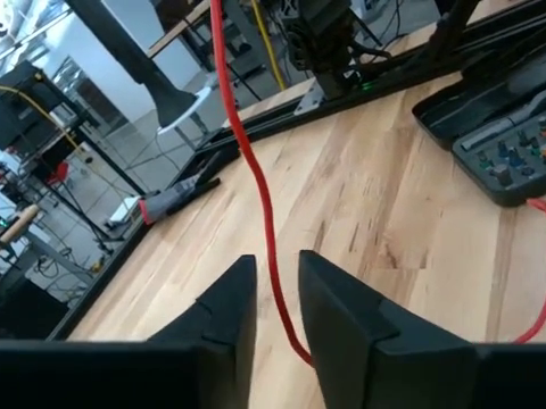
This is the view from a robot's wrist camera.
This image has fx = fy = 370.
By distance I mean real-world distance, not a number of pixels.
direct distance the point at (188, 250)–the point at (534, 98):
44.1 cm
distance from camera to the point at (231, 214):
54.7 cm
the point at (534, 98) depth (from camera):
33.4 cm
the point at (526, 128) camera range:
31.0 cm
